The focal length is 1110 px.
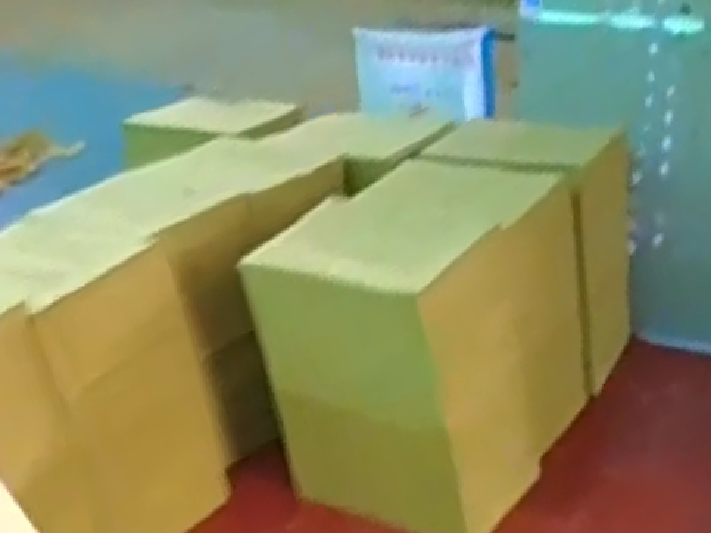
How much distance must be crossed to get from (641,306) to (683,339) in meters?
0.058

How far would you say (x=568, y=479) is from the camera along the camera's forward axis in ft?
2.909

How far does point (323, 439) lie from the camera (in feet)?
2.769

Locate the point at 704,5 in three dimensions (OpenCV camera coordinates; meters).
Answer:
(0.320, -0.240, 1.018)

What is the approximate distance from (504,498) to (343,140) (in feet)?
1.185

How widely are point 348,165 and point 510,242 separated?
0.224m

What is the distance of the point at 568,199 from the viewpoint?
0.893m

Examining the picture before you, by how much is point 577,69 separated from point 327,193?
1.156 feet

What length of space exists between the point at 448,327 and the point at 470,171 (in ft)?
0.688

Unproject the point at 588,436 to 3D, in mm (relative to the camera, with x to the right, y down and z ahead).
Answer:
(200, 146, 937)

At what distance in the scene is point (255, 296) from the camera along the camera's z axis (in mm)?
830

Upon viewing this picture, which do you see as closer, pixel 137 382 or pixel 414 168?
pixel 137 382

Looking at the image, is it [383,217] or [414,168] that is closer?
[383,217]

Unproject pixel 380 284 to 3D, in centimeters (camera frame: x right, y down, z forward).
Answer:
(1.7, 1.3, 76.4)

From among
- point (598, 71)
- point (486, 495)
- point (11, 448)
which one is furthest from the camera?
point (598, 71)

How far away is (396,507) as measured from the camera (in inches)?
32.54

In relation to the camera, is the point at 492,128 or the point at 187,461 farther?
the point at 492,128

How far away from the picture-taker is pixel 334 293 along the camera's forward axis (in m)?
0.786

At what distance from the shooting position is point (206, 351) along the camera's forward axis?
0.910 metres

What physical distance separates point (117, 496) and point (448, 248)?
30.1 centimetres

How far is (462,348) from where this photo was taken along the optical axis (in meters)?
0.783

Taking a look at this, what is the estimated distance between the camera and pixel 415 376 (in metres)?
0.770

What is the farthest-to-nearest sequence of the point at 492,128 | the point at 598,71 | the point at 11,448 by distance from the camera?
the point at 598,71, the point at 492,128, the point at 11,448
